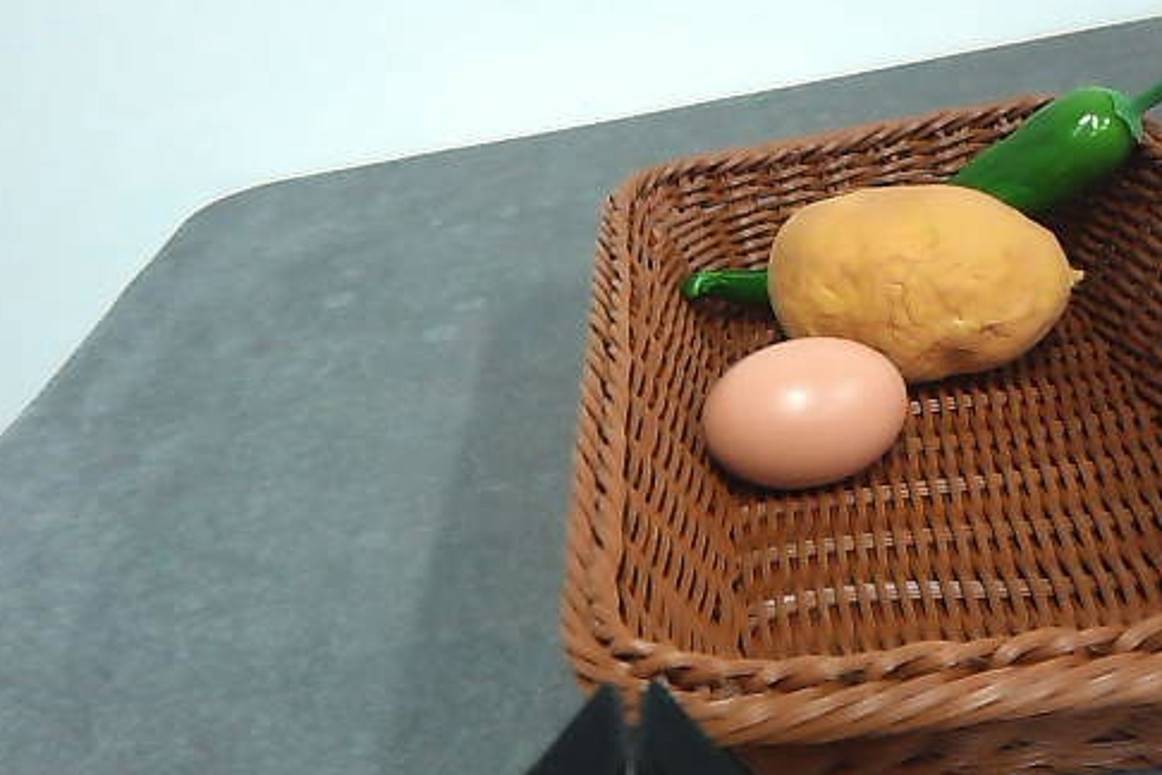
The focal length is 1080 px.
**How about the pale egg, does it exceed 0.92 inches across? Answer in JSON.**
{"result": true}

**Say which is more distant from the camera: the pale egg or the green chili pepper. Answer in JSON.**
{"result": "green chili pepper"}

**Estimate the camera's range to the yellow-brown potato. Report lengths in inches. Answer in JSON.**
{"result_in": 12.6}

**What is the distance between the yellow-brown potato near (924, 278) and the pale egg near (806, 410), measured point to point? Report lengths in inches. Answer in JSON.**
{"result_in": 2.4}

